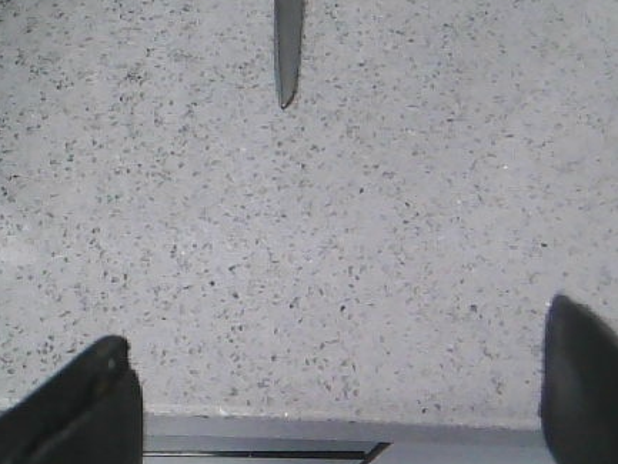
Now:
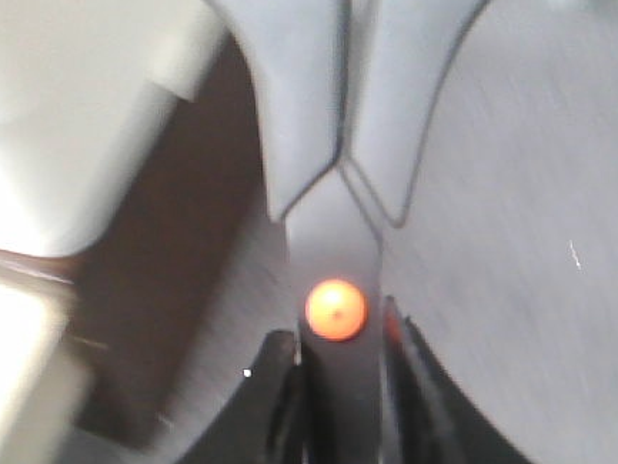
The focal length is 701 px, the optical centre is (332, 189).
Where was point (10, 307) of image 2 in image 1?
out of view
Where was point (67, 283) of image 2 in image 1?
out of view
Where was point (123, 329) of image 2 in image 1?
out of view
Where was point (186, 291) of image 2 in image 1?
out of view
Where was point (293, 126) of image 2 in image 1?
moved
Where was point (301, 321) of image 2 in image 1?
moved
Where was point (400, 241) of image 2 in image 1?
out of view
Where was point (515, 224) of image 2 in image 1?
out of view
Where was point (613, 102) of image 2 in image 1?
out of view
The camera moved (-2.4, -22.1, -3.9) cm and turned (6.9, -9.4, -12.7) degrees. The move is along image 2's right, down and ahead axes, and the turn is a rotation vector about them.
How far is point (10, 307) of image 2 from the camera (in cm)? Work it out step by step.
Match in image 1: out of view, so can't triangulate
Estimated depth ≈ 27.3 cm
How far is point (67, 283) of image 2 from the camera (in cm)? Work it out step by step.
Match in image 1: out of view, so can't triangulate
Estimated depth ≈ 21.7 cm
